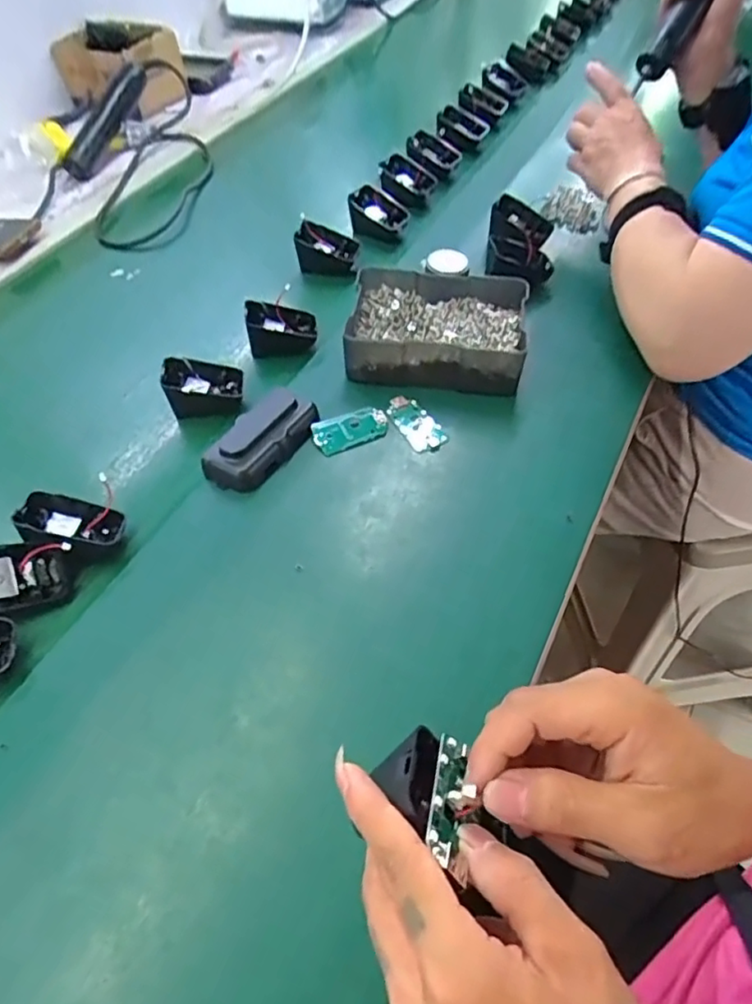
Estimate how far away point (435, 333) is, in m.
0.537
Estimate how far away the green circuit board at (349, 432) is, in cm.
51.1
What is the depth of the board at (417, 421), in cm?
51.8
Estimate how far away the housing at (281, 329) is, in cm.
58.0
